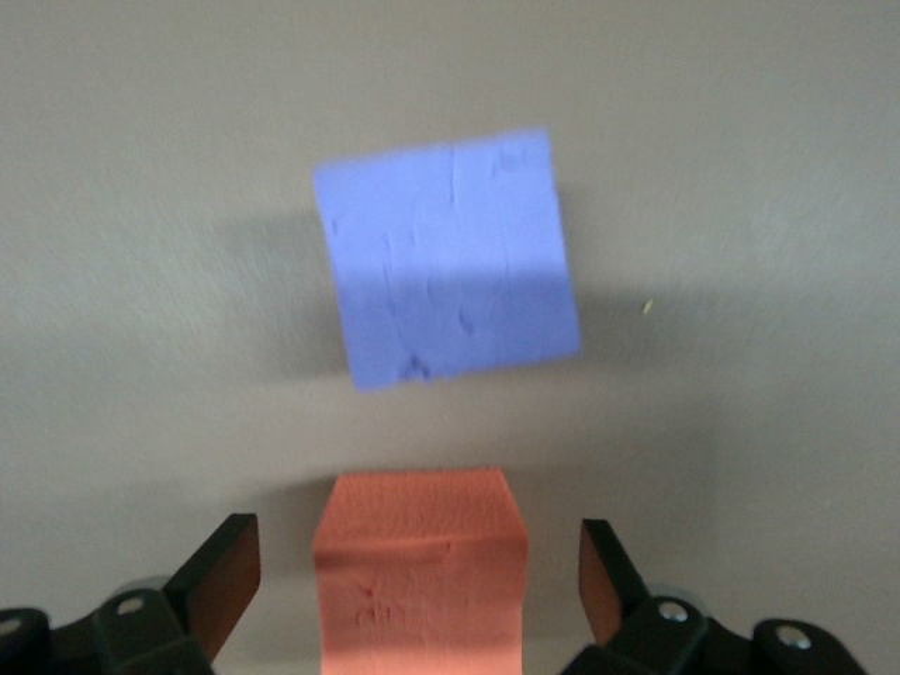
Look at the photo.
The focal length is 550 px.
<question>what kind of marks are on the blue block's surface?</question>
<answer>small creases and dents</answer>
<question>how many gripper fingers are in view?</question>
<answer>two</answer>
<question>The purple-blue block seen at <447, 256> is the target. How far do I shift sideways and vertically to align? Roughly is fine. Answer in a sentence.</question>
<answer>The sideways and vertical offset from the gripper's axis to the purple-blue block seen at <447, 256> is 0 inches to the right and 3 inches up.</answer>
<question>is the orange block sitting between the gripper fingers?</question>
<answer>Yes, it's between the gripper fingers.</answer>
